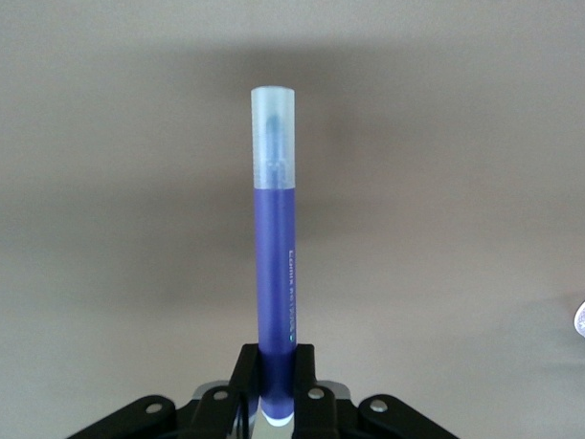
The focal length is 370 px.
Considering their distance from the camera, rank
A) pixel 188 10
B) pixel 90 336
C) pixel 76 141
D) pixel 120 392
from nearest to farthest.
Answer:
pixel 188 10, pixel 76 141, pixel 90 336, pixel 120 392

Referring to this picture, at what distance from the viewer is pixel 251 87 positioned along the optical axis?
249mm

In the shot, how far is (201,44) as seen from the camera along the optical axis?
0.772 feet

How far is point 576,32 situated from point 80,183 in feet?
1.17

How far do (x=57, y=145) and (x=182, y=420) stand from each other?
0.23 m

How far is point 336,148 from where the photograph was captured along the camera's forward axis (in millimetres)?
271

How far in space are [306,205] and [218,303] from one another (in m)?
0.13

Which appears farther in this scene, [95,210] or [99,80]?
[95,210]

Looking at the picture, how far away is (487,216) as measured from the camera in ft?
0.99

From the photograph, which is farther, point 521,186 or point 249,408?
point 521,186

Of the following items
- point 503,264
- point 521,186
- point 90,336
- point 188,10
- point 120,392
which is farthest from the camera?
point 120,392

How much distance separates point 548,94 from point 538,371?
315 mm

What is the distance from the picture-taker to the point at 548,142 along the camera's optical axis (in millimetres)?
272

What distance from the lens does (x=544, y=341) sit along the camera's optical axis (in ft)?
1.25

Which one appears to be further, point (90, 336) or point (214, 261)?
point (90, 336)

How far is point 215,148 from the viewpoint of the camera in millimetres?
269

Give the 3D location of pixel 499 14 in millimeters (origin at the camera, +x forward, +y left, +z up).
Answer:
(230, -130, 128)

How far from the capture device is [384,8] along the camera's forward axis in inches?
8.95

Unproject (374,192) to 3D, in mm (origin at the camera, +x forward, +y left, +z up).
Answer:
(290, -64, 21)

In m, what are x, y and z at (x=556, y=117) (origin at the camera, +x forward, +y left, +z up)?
(0.263, -0.191, 0.074)

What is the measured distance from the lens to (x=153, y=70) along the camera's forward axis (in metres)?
0.24

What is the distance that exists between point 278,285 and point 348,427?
5.3 cm

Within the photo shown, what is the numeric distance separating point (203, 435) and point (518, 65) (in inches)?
11.03
